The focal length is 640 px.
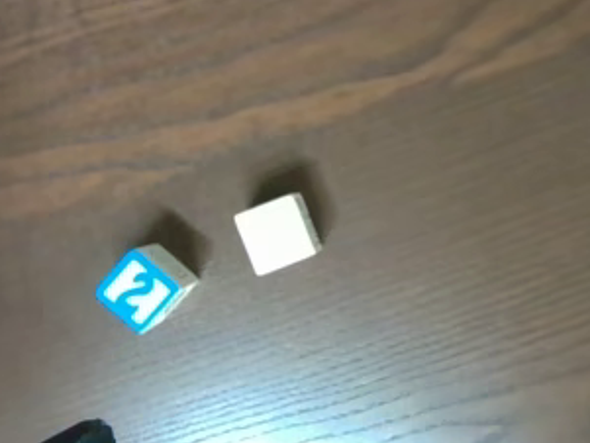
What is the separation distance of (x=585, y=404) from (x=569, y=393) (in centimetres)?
1.1

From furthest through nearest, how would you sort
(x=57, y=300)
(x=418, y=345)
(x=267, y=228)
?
(x=57, y=300) > (x=418, y=345) > (x=267, y=228)

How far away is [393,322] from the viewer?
328 mm

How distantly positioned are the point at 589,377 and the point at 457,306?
8.1 centimetres

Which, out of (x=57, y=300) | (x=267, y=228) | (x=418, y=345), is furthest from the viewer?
(x=57, y=300)

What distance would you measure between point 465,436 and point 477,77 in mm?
189

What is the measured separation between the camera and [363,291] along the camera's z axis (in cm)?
33.0

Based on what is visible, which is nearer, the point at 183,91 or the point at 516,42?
the point at 516,42

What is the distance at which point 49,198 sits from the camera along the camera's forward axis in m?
0.351

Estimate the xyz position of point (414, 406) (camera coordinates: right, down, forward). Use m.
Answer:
(0.063, 0.098, 0.329)

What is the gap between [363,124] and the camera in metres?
0.326

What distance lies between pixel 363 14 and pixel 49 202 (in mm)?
185

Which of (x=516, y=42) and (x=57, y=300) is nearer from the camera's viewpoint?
(x=516, y=42)

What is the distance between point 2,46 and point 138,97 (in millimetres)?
71

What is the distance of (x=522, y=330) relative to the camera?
31.9cm

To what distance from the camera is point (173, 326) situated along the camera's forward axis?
345 millimetres

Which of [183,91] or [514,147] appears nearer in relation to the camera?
[514,147]

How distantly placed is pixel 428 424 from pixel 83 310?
0.188 meters

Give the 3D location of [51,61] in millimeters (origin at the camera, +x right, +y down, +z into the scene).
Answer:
(-118, -80, 348)

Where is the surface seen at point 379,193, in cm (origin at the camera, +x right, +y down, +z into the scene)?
(4.4, -1.5, 32.6)

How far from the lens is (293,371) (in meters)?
0.337

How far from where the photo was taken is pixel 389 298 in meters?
0.328

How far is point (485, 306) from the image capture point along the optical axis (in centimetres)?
32.1
